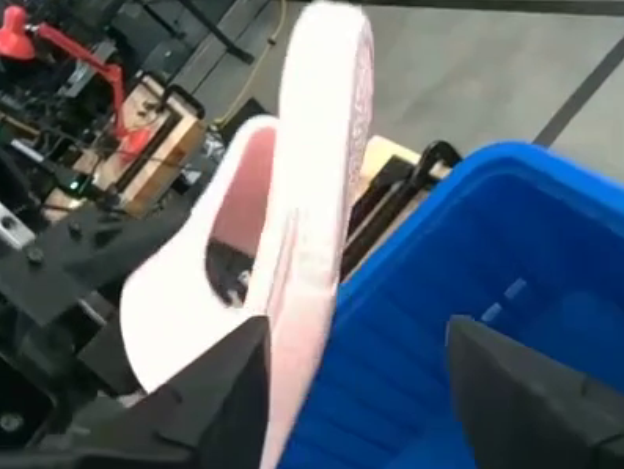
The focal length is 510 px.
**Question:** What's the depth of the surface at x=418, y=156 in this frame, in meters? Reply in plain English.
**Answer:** The surface at x=418, y=156 has a depth from the camera of 0.755 m.

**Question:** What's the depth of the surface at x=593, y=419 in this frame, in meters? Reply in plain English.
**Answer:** The surface at x=593, y=419 has a depth from the camera of 0.063 m.

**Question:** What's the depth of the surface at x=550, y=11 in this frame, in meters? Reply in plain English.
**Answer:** The surface at x=550, y=11 has a depth from the camera of 2.093 m.

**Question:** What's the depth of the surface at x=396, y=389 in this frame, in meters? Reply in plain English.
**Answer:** The surface at x=396, y=389 has a depth from the camera of 0.484 m.

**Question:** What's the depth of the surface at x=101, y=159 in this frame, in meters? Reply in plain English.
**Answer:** The surface at x=101, y=159 has a depth from the camera of 2.038 m.

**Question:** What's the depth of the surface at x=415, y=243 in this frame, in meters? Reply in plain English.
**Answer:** The surface at x=415, y=243 has a depth from the camera of 0.421 m.

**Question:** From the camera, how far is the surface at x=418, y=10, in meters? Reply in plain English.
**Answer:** The surface at x=418, y=10 lies at roughly 2.857 m from the camera.

